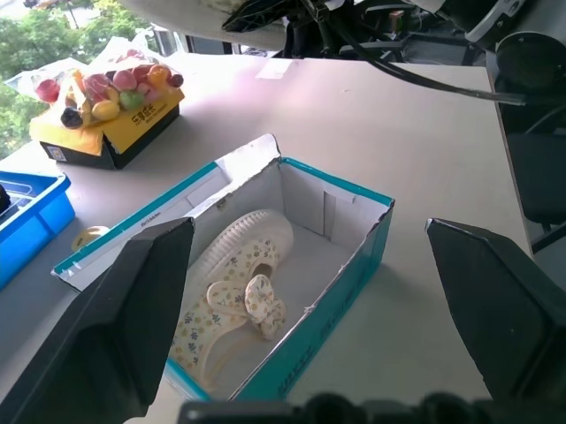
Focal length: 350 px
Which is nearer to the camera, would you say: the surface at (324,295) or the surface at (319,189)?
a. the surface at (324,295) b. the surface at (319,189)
a.
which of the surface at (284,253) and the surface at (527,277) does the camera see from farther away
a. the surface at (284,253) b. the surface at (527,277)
a.
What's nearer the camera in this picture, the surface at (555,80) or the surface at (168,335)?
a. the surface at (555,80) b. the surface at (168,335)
b.
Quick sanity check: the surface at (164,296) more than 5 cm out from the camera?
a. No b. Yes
b.
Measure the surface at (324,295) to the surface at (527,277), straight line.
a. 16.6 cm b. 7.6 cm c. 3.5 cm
a.
